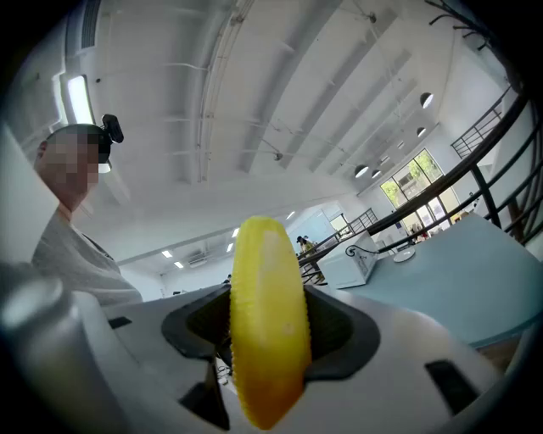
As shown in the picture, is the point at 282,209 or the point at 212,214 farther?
the point at 282,209

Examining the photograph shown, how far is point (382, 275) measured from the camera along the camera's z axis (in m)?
0.56

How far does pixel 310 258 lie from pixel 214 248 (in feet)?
19.36

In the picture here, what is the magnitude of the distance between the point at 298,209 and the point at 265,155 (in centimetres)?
176.4

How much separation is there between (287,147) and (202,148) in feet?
7.77

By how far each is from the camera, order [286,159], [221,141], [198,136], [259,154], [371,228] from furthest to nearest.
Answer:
[286,159] → [259,154] → [221,141] → [198,136] → [371,228]

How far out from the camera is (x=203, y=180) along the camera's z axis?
2.47 metres

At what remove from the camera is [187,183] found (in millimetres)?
2389

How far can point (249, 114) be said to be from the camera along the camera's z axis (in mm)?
1993

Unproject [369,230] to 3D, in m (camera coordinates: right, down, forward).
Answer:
(0.802, 0.093, 0.894)

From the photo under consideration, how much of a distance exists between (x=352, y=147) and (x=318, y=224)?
3779mm

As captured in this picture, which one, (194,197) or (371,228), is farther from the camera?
(194,197)

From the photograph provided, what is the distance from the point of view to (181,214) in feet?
6.95

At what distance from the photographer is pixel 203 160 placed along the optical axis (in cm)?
206.6

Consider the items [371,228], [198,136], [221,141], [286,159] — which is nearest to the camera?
[371,228]

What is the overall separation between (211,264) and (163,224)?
4.75 metres

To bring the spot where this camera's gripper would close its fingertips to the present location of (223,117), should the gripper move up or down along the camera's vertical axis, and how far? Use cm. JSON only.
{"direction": "up", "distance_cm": 182.9}

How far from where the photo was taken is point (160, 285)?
4.42 meters

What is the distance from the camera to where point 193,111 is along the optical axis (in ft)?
4.11

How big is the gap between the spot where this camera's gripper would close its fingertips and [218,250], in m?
6.83

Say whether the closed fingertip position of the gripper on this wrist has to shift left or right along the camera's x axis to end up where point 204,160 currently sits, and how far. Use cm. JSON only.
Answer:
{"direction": "left", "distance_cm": 121.6}

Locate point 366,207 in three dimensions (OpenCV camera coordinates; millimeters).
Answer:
(5493, -713, 6339)

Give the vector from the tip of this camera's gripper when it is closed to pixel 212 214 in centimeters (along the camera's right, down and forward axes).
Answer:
(-114.9, -16.4, 229.2)

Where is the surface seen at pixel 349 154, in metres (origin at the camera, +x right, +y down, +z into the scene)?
(3.264, -2.725, 4.547)

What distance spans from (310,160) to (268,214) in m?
2.92

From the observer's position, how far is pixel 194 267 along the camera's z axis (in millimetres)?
5579
